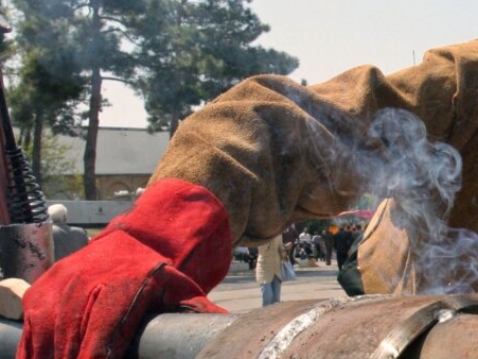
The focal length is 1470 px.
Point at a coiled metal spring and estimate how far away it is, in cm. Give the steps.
Pixel: (24, 190)
Edges: (13, 147), (32, 221)
Apparent span = sqrt((32 - 13)^2 + (221 - 147)^2) = 76 px
True span: about 8.3 cm
Depth = focal length * true span / apparent span = 1470 * 8.3 / 76 = 160.5 cm
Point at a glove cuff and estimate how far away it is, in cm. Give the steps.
Pixel: (181, 228)
Edges: (139, 198), (228, 263)
Apparent span = sqrt((228 - 139)^2 + (263 - 198)^2) = 110 px
True span: about 10.6 cm
Depth = focal length * true span / apparent span = 1470 * 10.6 / 110 = 141.7 cm
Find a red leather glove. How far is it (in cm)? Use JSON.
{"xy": [118, 294], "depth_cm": 121.9}
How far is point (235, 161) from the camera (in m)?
1.48
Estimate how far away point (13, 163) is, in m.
1.56
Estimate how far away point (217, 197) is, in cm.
145.2
